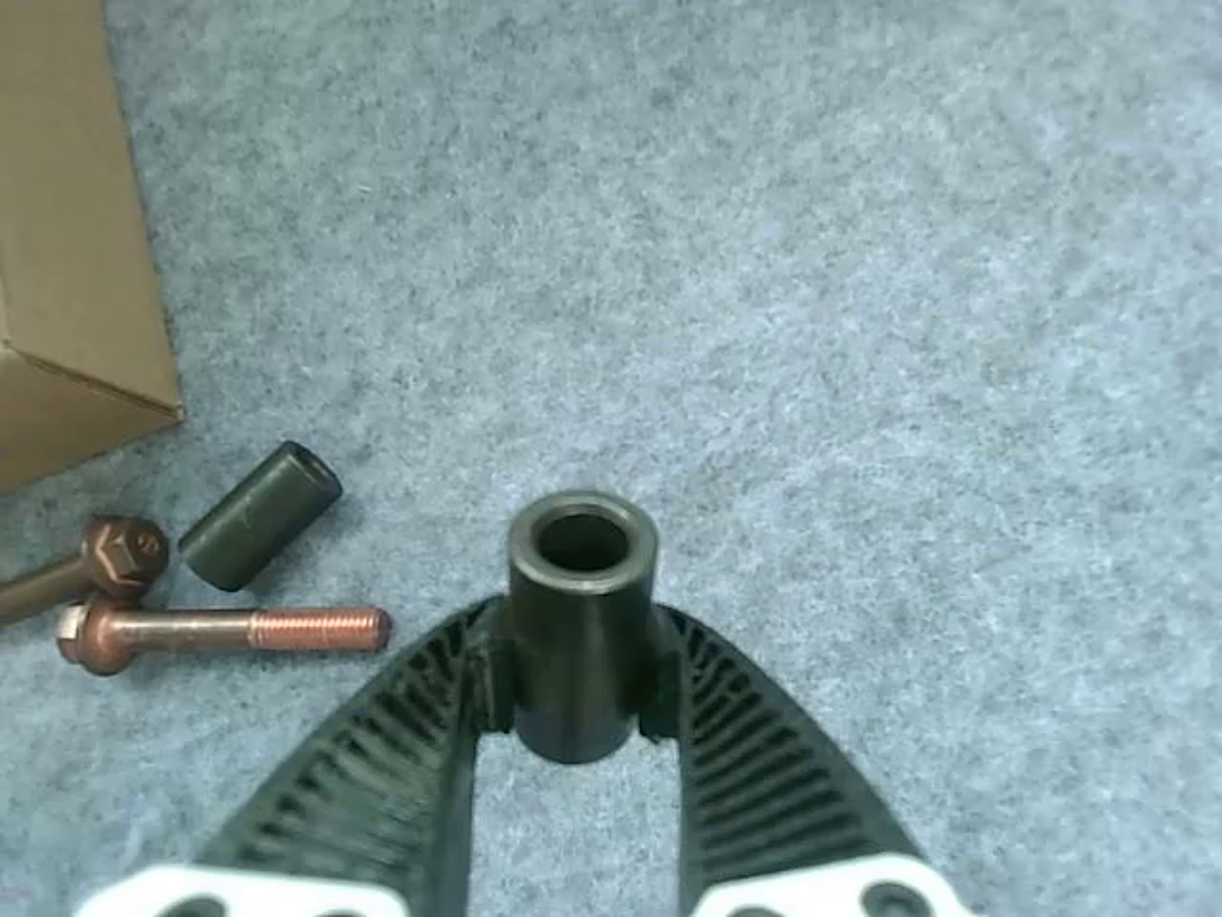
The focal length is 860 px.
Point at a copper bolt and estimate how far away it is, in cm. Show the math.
Position in the image: (104, 631)
Endpoints: (58, 636), (388, 636)
Size in the image = 388 − 58 = 330 px
Physical size ≈ 7.6 cm
Depth = focal length × physical size ÷ size in the image = 860 × 7.6 ÷ 330 = 19.8 cm
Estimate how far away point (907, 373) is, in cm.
19.3
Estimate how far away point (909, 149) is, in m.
0.204
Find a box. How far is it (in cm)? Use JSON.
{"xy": [86, 362], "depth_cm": 19.0}
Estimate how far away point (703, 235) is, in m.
0.208
